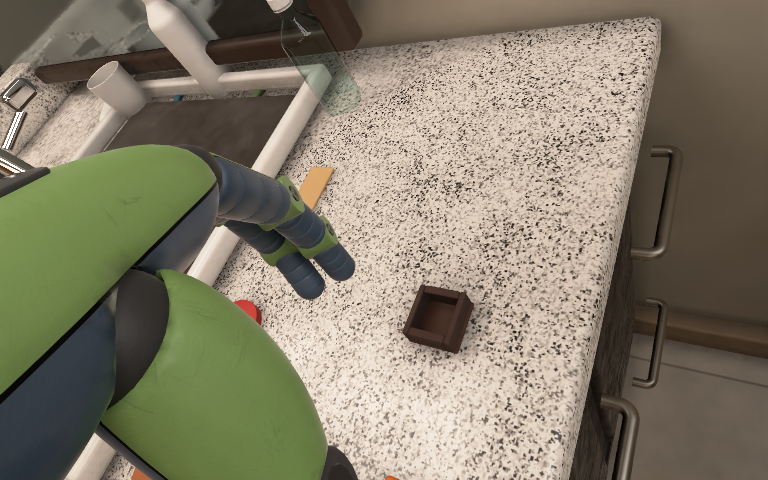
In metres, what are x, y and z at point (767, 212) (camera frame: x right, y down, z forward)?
(0.597, -0.043, 0.761)

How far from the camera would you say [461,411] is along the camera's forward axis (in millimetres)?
414

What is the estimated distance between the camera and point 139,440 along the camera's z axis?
7.4cm

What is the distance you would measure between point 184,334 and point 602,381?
2.651 ft

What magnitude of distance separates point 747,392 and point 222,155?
46.61 inches

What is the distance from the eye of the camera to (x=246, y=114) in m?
0.798

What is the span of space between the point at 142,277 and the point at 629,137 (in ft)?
1.697

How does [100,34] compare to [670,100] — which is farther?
[100,34]

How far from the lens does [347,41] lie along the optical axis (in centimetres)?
68.0

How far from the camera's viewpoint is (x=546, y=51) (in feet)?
1.996

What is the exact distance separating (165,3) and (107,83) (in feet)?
0.802

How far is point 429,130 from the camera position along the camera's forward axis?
24.34 inches

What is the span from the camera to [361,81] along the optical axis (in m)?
0.739

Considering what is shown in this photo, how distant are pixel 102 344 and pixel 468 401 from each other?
38.7 cm

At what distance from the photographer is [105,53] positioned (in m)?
0.983

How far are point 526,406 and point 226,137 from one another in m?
0.614

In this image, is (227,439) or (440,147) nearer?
(227,439)

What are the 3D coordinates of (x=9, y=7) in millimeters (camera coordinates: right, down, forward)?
(-744, -462, 971)

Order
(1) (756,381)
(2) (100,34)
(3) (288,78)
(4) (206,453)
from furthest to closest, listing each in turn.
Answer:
1. (1) (756,381)
2. (2) (100,34)
3. (3) (288,78)
4. (4) (206,453)

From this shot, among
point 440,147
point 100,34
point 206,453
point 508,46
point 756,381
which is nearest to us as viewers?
point 206,453

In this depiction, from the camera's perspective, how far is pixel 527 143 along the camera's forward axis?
0.541 m

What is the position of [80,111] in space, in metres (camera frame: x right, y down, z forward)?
(-0.713, -0.302, 1.148)

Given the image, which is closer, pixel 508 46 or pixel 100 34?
pixel 508 46
